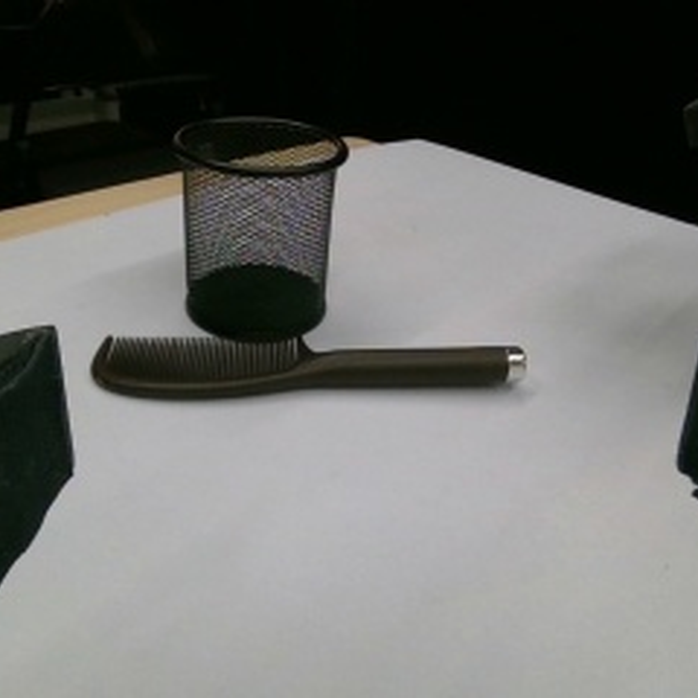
1. In the camera image, is it false that the cup isn't on the comb's left?
no
2. If the cup were pushed toward the left edge of the photo, would it get horizontally farther from the comb?
no
3. Zoomed in at the top of this image and scrolling down, which of the cup or the comb comes into view first?
the cup
